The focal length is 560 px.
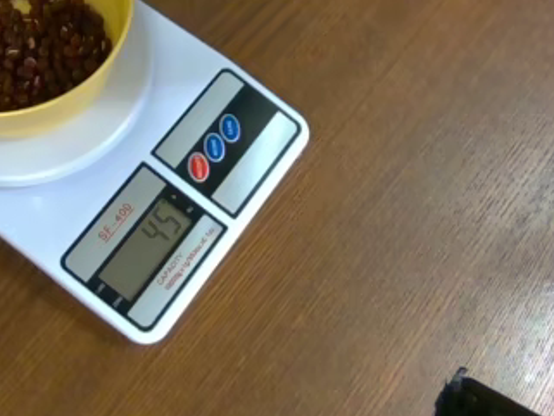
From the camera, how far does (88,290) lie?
0.26 metres

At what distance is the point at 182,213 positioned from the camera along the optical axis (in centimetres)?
28.4

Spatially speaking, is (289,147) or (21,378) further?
(289,147)

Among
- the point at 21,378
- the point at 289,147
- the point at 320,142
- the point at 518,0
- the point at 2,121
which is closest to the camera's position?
the point at 2,121

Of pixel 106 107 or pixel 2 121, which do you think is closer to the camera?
pixel 2 121

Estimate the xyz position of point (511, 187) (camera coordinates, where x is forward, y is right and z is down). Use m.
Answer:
(0.353, 0.135, -0.012)

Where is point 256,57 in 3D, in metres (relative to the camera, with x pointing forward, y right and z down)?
(0.345, -0.014, -0.092)

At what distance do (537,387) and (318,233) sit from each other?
137mm

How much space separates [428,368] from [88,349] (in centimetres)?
17.5

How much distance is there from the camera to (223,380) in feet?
0.92

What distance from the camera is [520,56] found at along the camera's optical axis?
0.39m

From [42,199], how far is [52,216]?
10mm

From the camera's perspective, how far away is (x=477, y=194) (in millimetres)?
347

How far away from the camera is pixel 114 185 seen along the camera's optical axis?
27.6cm

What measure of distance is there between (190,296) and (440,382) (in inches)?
5.41

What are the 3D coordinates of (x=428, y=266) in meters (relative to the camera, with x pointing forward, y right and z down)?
(0.326, 0.081, 0.032)

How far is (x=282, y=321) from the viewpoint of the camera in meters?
0.30

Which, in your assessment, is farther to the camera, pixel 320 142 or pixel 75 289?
pixel 320 142

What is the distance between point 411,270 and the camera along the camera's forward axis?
32.3 centimetres

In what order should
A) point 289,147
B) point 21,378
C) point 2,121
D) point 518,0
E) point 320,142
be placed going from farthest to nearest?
point 518,0, point 320,142, point 289,147, point 21,378, point 2,121

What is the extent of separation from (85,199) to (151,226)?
0.117 feet

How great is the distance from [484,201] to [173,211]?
0.597ft

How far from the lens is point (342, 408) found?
0.952ft
